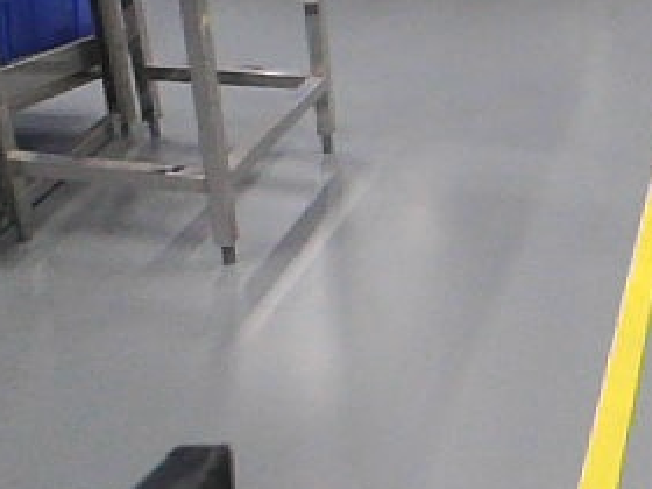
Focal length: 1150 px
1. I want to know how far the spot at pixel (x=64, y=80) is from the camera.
About 2840 millimeters
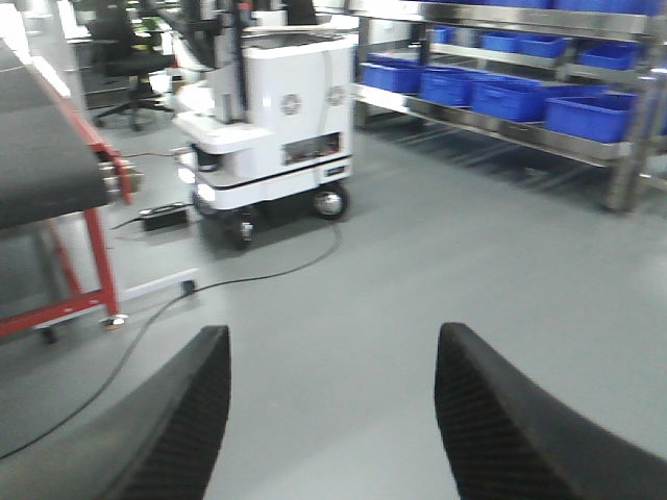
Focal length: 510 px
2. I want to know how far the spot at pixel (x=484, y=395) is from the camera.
About 90 millimeters
